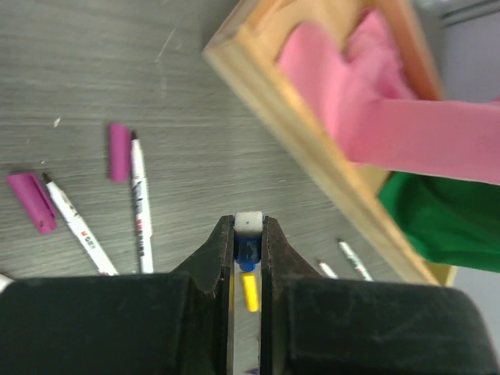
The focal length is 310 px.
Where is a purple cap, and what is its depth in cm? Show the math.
Location: (26, 187)
Opposite edges: (19, 174), (53, 230)
Span in pixels = sqrt((53 - 19)^2 + (230 - 174)^2) = 66 px
Physical span ≈ 4.1 cm
Depth = focal length * physical span / span in pixels = 310 * 4.1 / 66 = 19.3 cm
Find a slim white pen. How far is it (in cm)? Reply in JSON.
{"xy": [344, 246], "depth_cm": 41.2}
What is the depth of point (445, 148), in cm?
26.6
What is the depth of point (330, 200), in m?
0.393
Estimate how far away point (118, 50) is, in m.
0.222
